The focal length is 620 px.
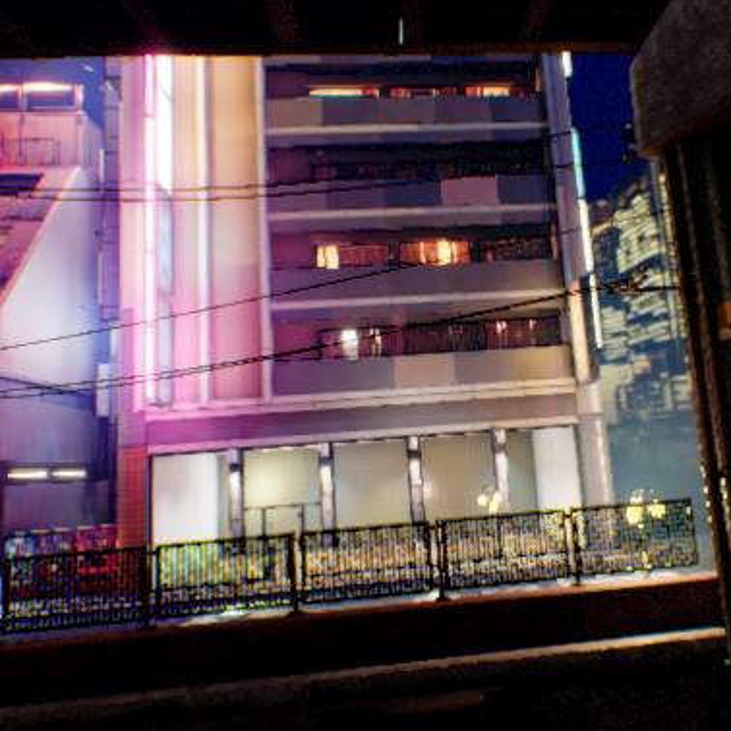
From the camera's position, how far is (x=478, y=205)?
847 inches

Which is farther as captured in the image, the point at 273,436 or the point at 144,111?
the point at 144,111

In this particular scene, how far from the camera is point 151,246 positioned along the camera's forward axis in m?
20.3

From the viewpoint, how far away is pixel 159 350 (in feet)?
65.5

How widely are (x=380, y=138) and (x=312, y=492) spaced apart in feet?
49.3

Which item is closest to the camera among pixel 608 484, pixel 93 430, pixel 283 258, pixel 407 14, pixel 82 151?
pixel 407 14

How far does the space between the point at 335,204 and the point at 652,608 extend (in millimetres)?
16607

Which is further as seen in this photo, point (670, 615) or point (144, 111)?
point (144, 111)

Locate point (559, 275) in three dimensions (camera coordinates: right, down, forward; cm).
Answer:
(685, -316, 2088)

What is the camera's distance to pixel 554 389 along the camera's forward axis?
20343mm

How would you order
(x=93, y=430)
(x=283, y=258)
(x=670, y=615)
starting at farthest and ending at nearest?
(x=93, y=430), (x=283, y=258), (x=670, y=615)

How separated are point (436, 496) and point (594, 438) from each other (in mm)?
9284

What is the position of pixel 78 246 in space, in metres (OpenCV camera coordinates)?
(-11.51, -4.89, 27.70)

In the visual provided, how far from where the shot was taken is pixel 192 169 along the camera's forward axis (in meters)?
22.5

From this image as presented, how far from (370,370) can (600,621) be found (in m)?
12.5

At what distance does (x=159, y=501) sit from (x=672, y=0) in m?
19.9

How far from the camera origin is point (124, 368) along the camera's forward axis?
71.2 ft

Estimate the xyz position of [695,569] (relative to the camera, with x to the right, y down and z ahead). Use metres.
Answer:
(9.11, 5.65, 15.87)

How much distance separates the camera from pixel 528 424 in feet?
66.7

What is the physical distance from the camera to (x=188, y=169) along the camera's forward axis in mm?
22540

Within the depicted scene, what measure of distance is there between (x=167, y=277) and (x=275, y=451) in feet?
33.1

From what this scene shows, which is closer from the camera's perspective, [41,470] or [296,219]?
[296,219]

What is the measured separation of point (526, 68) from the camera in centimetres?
2349
